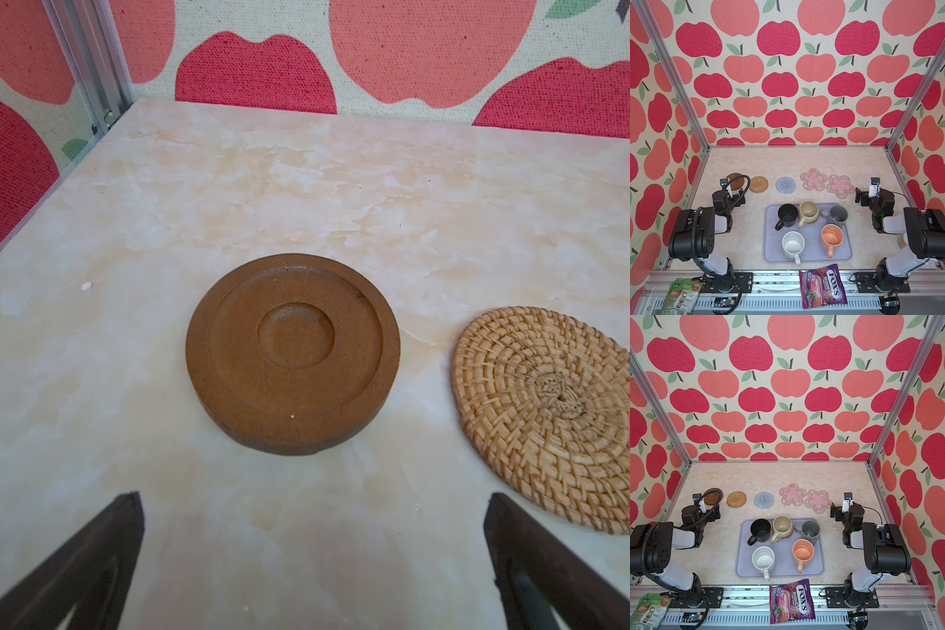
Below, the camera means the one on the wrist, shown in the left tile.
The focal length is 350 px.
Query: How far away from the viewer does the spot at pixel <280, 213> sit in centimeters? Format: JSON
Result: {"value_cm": 25.9}
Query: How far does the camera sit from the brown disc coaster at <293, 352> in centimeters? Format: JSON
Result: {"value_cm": 18.1}
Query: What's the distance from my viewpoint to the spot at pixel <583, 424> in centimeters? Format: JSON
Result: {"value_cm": 16.6}
